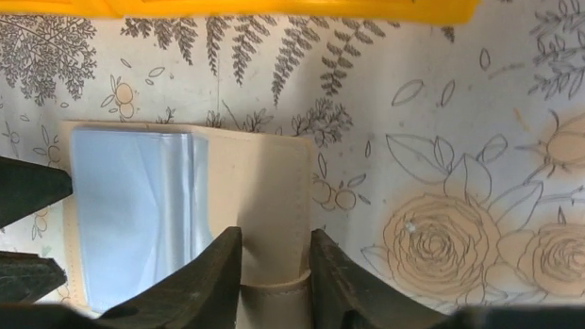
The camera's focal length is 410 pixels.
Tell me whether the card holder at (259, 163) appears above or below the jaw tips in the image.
above
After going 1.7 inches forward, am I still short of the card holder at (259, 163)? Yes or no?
no
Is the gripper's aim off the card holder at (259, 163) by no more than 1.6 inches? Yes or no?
yes
